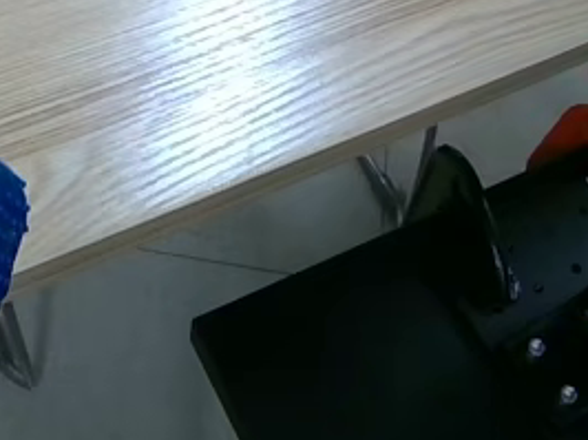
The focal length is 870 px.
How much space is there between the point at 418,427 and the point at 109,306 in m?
0.584

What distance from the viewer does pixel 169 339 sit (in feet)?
3.272

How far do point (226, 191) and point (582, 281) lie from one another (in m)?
0.325

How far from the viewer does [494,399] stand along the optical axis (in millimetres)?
499

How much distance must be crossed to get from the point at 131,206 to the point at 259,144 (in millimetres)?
48

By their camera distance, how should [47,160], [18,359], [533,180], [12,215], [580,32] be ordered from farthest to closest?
1. [18,359]
2. [533,180]
3. [580,32]
4. [47,160]
5. [12,215]

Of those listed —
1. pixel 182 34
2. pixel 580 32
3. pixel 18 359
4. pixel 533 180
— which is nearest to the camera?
pixel 182 34

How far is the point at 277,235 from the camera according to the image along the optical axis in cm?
107.5

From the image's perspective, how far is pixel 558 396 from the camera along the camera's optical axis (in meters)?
0.493

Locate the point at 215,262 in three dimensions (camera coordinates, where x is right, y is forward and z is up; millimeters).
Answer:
(-95, 1047, -49)

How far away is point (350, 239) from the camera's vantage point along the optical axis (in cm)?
108.6

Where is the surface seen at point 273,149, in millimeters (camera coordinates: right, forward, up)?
(-7, 290, 24)

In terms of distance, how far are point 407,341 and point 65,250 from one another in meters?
0.291

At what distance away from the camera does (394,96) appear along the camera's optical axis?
30.7cm

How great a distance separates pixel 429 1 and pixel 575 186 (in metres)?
0.277

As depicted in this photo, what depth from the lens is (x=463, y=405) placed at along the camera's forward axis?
49.8 cm

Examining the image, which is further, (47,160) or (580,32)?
(580,32)

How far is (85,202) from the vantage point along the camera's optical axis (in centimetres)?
27.1

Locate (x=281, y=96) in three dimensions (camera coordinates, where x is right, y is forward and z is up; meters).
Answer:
(-0.004, 0.300, 0.043)

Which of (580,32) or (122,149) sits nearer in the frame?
(122,149)

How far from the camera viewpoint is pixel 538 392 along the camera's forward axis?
1.629ft

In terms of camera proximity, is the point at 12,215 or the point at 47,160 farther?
the point at 47,160

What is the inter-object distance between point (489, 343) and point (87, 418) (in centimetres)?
56.8
